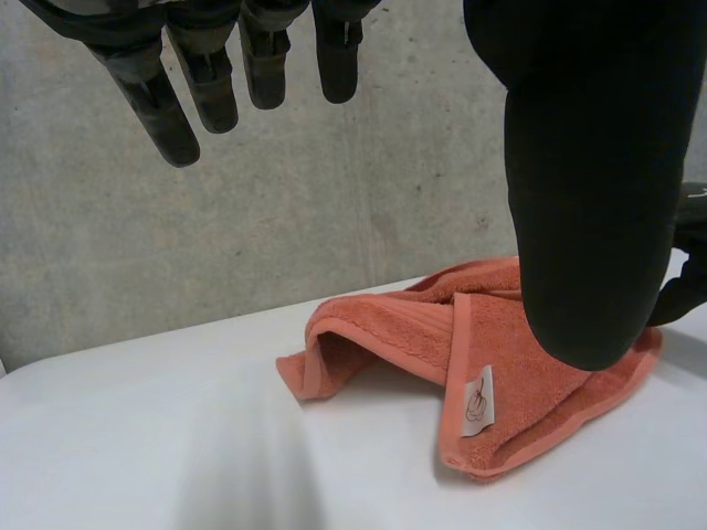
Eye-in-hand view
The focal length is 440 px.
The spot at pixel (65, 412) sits 47 centimeters from the camera.
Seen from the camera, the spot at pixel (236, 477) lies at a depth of 33 centimeters.
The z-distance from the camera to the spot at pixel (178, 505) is 31 centimeters.
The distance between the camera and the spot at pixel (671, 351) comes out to 41 centimeters.
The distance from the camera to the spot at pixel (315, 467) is 33 centimeters.
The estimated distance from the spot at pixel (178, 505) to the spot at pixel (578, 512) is 27 centimeters.
